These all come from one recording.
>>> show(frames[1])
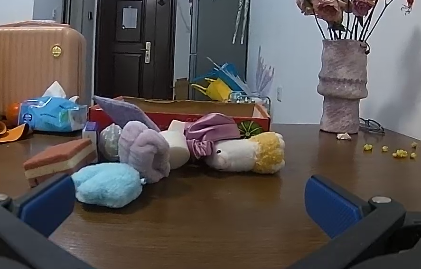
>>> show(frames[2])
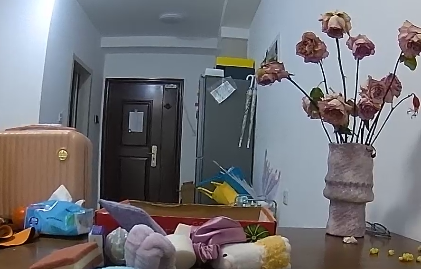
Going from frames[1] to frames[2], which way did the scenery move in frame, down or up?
down
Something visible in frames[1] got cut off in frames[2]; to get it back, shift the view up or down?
down
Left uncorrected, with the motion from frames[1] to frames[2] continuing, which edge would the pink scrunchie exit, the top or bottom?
bottom
